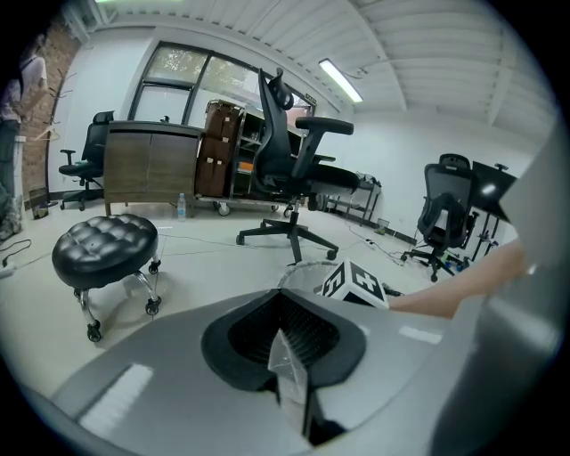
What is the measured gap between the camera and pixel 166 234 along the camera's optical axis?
27.60 inches

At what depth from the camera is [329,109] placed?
2.635 m

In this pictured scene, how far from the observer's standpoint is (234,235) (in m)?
0.928

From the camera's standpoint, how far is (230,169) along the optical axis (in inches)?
45.20

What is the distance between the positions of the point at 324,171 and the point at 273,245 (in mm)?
576

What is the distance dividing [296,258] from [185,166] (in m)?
1.072

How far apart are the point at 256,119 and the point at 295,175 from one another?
1.077 meters

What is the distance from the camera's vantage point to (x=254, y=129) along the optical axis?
1195mm

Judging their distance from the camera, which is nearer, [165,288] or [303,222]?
[165,288]

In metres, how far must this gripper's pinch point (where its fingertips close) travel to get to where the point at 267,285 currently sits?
0.471

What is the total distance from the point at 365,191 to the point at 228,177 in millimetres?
2581

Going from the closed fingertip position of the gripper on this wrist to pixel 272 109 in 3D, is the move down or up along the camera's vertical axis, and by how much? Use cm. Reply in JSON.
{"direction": "up", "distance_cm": 71.7}

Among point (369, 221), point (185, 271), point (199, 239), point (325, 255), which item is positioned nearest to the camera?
point (185, 271)

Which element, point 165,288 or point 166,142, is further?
point 166,142

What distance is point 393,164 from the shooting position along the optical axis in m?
2.129

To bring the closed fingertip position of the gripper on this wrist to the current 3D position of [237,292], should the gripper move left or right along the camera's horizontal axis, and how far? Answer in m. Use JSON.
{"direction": "left", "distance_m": 0.175}

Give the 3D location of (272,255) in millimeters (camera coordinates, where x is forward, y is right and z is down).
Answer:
(784, -52, 171)

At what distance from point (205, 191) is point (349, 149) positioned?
11.083 feet

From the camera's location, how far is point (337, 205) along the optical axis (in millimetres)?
3225

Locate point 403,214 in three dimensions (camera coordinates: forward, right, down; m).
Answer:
(2.058, 2.348, -0.234)

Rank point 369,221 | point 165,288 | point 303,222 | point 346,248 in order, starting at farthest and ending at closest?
point 369,221
point 303,222
point 346,248
point 165,288

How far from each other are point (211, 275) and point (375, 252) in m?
1.400

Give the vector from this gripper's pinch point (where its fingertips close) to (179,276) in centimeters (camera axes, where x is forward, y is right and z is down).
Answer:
(33.5, -41.8, 14.9)

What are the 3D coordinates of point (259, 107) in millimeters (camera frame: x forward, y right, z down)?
(2114, -435, -2346)

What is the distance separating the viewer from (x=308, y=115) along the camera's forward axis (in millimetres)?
2744

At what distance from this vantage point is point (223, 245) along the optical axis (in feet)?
2.503
